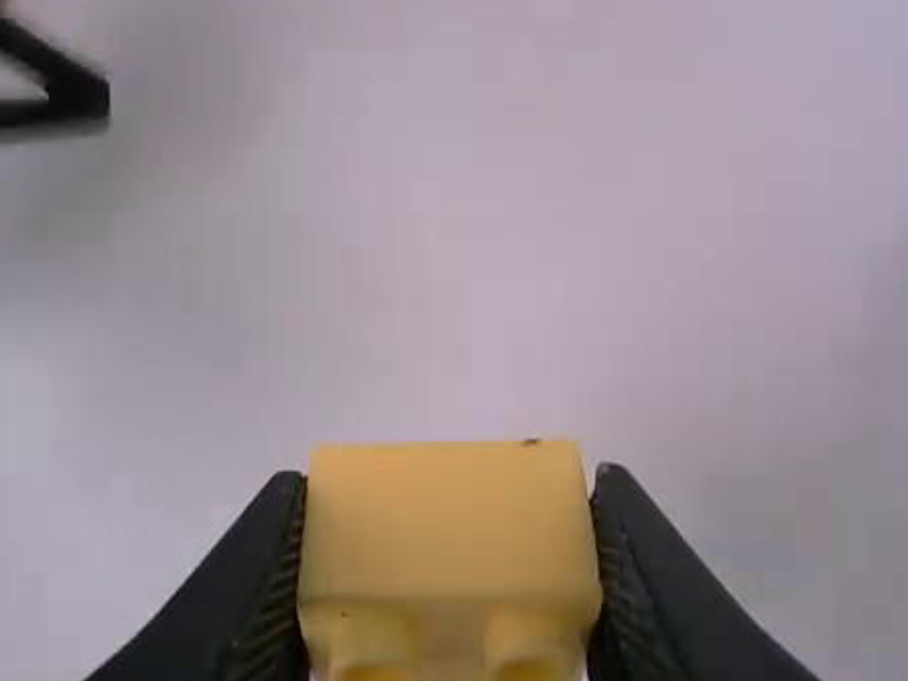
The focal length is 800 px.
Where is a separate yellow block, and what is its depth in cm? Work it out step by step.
Location: (449, 588)
Edge pixels: (301, 570), (596, 570)
Apparent span = 596 - 301 = 295 px
Physical span: about 2.9 cm
Distance from the camera = focal length * physical span / apparent span = 800 * 2.9 / 295 = 7.9 cm
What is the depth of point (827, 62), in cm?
19.1
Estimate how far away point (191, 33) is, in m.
0.301
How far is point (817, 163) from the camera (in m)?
0.186
